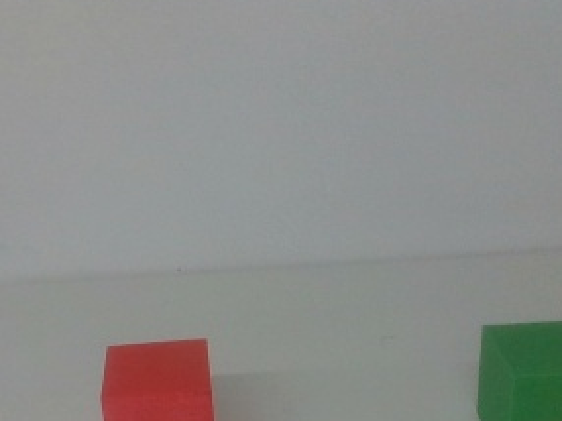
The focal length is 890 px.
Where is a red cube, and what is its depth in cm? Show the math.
Pixel: (158, 382)
Opposite edges: (105, 418), (211, 409)
Size in pixels = sqrt((211 - 105)**2 + (418 - 409)**2) = 106 px
True size ~ 4.7 cm
Depth = focal length * true size / size in pixels = 890 * 4.7 / 106 = 39.5 cm
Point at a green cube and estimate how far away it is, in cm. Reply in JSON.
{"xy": [551, 366], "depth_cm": 38.9}
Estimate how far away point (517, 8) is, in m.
0.576
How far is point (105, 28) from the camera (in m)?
0.577
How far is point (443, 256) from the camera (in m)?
0.625
